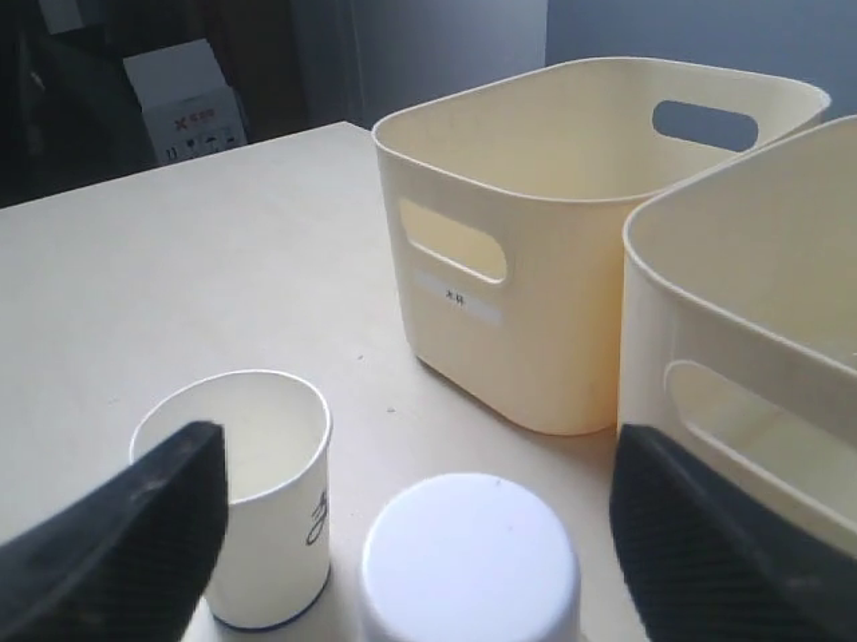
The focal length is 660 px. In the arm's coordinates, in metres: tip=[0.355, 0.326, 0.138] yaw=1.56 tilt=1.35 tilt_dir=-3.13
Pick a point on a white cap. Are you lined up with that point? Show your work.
White cap: at (472, 561)
Spot straight below the gripper: (428, 512)
Offset right in the image ≈ 0.008 m
Offset up in the image ≈ -0.011 m
Image right, in the arm's axes = (cos(yaw), sin(yaw)) = (cos(1.56), sin(1.56)) = (0.011, 1.000)
Image up, in the arm's axes = (-sin(yaw), cos(yaw)) = (-1.000, 0.011)
Move = offset right * image right + offset up * image up = 0.008 * (0.011, 1.000) + (-0.011) * (-1.000, 0.011) = (0.011, 0.008) m
Target = tip + move = (0.355, 0.326) + (0.011, 0.008) = (0.366, 0.334) m
Length of the move = sqrt(0.011^2 + 0.008^2) = 0.014 m
Lined up (within 0.02 m)? 0.014 < 0.02, so yes
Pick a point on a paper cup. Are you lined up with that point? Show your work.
Paper cup: at (272, 571)
Spot straight below the gripper: (428, 512)
Offset right in the image ≈ -0.067 m
Offset up in the image ≈ 0.071 m (measured in the arm's xy plane; from this camera angle, the point appears below the landing spot)
Image right, in the arm's axes = (cos(yaw), sin(yaw)) = (cos(1.56), sin(1.56)) = (0.011, 1.000)
Image up, in the arm's axes = (-sin(yaw), cos(yaw)) = (-1.000, 0.011)
Move = offset right * image right + offset up * image up = -0.067 * (0.011, 1.000) + 0.071 * (-1.000, 0.011) = (-0.072, -0.066) m
Target = tip + move = (0.355, 0.326) + (-0.072, -0.066) = (0.283, 0.260) m
Length of the move = sqrt((-0.072)^2 + (-0.066)^2) = 0.098 m
Lined up (within 0.02 m)? 0.098 >= 0.02, so no
